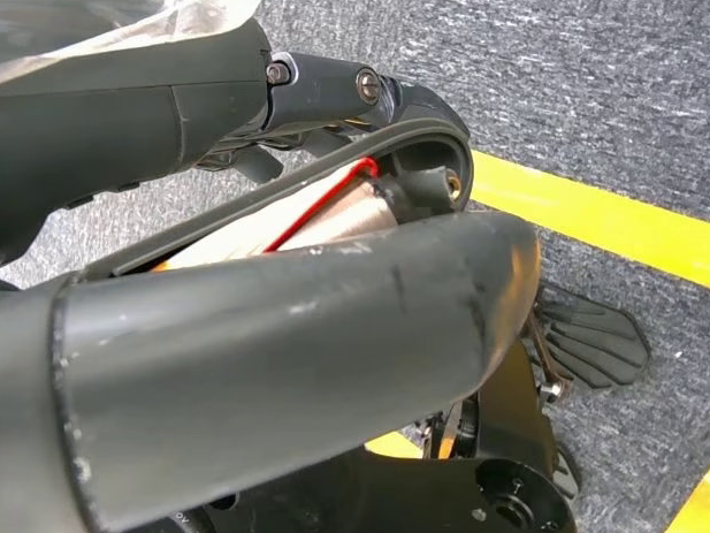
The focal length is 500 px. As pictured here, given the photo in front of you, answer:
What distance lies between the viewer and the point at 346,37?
2.385 ft

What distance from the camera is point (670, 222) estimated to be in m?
0.529

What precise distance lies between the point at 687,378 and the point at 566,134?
0.295 m

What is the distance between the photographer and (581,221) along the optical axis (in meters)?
0.580

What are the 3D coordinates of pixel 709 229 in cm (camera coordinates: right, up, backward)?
(35.5, 3.7, -51.0)

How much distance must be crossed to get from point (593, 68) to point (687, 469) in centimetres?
45.0

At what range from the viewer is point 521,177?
613mm

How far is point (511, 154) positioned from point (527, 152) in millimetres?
19

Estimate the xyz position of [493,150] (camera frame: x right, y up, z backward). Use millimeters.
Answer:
(173, 146, -630)

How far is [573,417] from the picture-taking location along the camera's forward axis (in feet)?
2.020

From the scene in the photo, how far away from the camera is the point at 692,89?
502 mm

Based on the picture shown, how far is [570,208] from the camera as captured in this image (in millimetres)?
585

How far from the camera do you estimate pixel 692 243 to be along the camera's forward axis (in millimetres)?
520

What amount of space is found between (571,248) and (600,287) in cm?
5.4

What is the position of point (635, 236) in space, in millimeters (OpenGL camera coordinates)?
(303, 33, -549)

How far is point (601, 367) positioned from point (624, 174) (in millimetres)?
218

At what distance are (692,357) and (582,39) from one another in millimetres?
362

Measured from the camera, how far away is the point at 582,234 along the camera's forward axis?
0.581 meters
